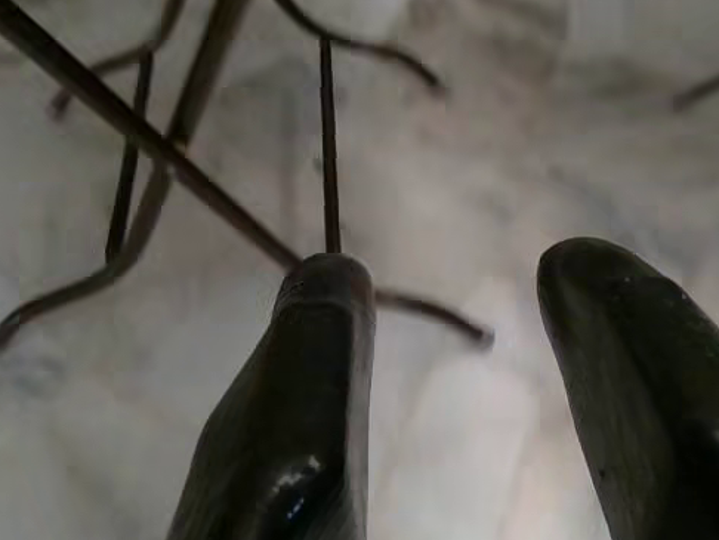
Q1. Find the depth of the surface at (83,234).
a) 58.2 cm b) 86.9 cm
A1. b

Q2. Could you work out the distance between the surface at (375,216) and the surface at (539,61)?
a) 42.2 cm b) 65.9 cm c) 27.0 cm d) 102.9 cm
A2. a

Q3. Estimate the camera's range to the surface at (82,249).
a) 86.1 cm b) 55.2 cm
A3. a

Q4. depth check: the surface at (375,216) beyond the surface at (539,61)?
a) Yes b) No
A4. b

Q5. Need depth of the surface at (518,471) from the camera.
a) 216.5 cm b) 147.9 cm c) 69.0 cm d) 101.0 cm
A5. c

Q6. Judge whether the surface at (644,154) lies more than 50 cm away from the camera.
a) No b) Yes
A6. b

